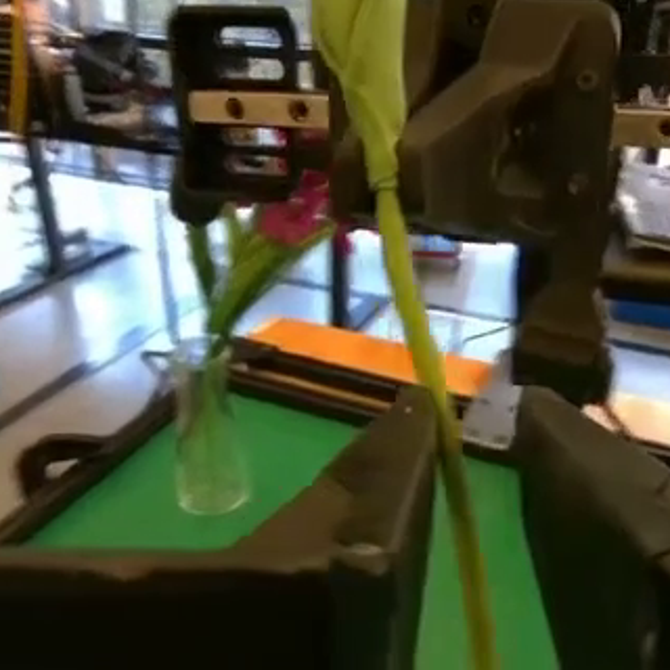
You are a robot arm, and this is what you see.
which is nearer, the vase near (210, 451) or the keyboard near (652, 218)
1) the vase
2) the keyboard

1) the vase

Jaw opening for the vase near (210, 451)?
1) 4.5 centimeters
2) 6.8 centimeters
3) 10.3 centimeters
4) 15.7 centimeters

1) 4.5 centimeters

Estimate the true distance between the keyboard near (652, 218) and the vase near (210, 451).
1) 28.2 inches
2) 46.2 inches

1) 28.2 inches

